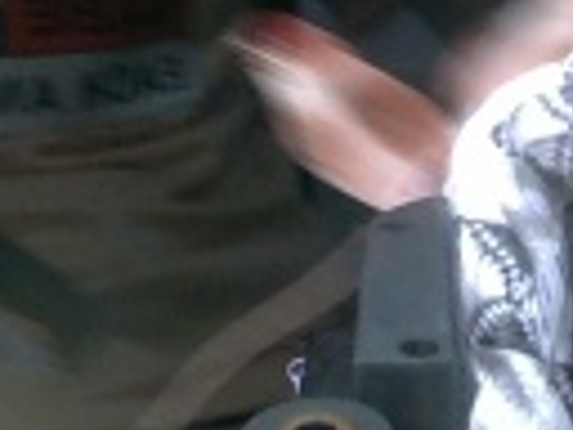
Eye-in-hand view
**Looking at this photo, what's the depth of the surface at [543, 239]?
Options: 6 centimetres | 9 centimetres**
9 centimetres

**Say the depth of the surface at [38, 87].
Options: 62 centimetres | 43 centimetres**
43 centimetres

**Which is closer to the camera if you compare the surface at [33, 159] and the surface at [337, 87]?
Options: the surface at [33, 159] | the surface at [337, 87]**
the surface at [337, 87]

**What distance separates the surface at [73, 109] from the camera?
Options: 4 centimetres | 42 centimetres | 19 centimetres | 9 centimetres**
42 centimetres

**distance from camera to the surface at [38, 60]?
Options: 79 centimetres | 43 centimetres**
43 centimetres

**Estimate how far from the lens the surface at [6, 167] is.
Options: 41 centimetres | 89 centimetres**
41 centimetres

**Report the point-to-point distance between the surface at [73, 109] and the surface at [38, 87]. Round it.**
2 centimetres

